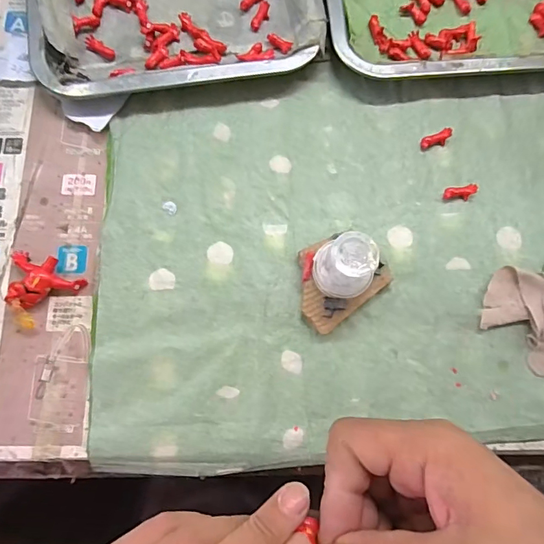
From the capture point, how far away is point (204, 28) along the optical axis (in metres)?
0.326

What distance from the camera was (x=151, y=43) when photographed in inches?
12.54

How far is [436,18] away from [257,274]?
25.1 centimetres

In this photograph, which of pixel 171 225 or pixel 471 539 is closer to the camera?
pixel 471 539

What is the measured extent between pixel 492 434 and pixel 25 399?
0.296 m

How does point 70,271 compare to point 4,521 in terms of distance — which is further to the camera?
point 4,521

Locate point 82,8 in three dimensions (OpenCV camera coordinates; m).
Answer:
(-0.148, -0.207, 0.330)

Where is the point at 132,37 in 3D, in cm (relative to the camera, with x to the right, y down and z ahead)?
(-10.8, -18.1, 32.5)

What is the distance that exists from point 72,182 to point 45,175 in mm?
20

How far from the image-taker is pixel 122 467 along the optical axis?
0.265m

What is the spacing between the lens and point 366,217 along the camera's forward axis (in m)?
0.298

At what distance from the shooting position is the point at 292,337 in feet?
0.911

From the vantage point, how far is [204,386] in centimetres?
26.9

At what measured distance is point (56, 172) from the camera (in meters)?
0.301

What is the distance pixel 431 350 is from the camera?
27.8cm

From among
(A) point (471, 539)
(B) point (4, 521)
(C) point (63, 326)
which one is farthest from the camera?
(B) point (4, 521)

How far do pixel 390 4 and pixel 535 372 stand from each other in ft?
0.975

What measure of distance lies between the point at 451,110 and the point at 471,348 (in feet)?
0.582

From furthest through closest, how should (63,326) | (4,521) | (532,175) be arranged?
(4,521) → (532,175) → (63,326)

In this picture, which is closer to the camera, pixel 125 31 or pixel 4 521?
pixel 125 31

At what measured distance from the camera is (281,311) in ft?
0.922

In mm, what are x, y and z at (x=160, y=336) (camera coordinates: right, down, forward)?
(-73, 42, 275)

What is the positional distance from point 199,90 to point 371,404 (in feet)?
0.839
